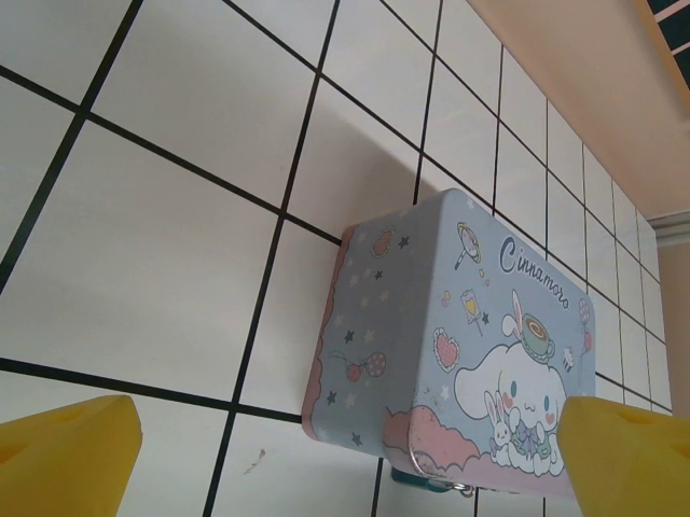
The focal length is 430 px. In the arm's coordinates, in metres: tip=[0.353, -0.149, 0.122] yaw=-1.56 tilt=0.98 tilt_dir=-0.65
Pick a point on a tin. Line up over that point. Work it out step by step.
Tin: at (454, 355)
Where the gripper would land: (164, 394)
Offset right in the picture: about 0.094 m
Offset up in the picture: about 0.016 m
Picture right, in the arm's axes = (cos(yaw), sin(yaw)) = (cos(-1.56), sin(-1.56)) = (0.011, -1.000)
Picture up, in the arm's axes = (-sin(yaw), cos(yaw)) = (1.000, 0.011)
Move = offset right * picture right + offset up * picture up = 0.094 * (0.011, -1.000) + 0.016 * (1.000, 0.011) = (0.017, -0.094) m
Target = tip + move = (0.353, -0.149) + (0.017, -0.094) = (0.370, -0.243) m
Length of the move = sqrt(0.017^2 + (-0.094)^2) = 0.096 m
Lined up already (within 0.02 m)? 0.096 >= 0.02, so no
